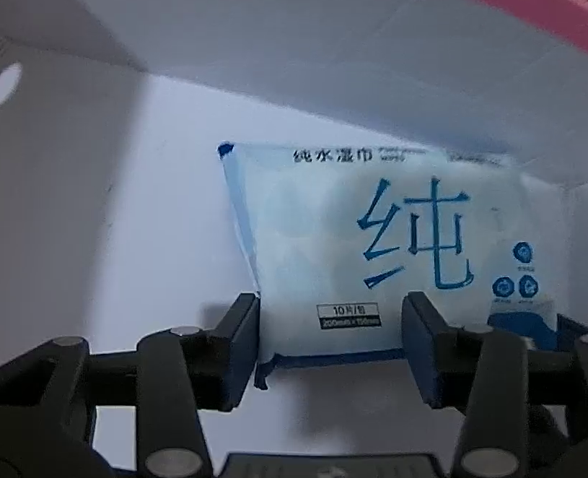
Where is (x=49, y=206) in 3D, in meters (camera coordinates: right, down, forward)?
(-0.082, -0.009, 0.168)

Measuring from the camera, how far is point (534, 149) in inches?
7.68

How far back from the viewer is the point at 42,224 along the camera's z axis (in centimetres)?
16.7

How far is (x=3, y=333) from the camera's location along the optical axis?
0.514 ft

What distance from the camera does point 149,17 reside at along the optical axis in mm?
147

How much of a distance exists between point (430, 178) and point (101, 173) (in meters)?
0.11

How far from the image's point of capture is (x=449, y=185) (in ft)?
0.56

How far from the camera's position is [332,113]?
194 millimetres

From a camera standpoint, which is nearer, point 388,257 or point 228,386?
point 228,386

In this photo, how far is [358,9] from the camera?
130mm

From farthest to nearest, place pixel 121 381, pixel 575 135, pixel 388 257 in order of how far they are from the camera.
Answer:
pixel 575 135 > pixel 388 257 > pixel 121 381

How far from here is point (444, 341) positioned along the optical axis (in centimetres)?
10.7

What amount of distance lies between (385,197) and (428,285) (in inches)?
1.18

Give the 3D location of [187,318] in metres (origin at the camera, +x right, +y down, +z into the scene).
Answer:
(-0.035, 0.027, 0.177)

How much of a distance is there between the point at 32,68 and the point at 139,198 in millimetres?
63

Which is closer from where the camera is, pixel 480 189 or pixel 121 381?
pixel 121 381

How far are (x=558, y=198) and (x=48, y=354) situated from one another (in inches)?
8.69

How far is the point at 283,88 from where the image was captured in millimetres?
180

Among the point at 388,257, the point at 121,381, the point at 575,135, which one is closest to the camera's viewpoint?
the point at 121,381

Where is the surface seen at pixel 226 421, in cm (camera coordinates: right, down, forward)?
(-2.3, 6.2, 17.5)

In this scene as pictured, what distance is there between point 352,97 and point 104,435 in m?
0.14

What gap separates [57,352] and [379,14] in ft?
0.36

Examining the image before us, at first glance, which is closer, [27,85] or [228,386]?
[228,386]
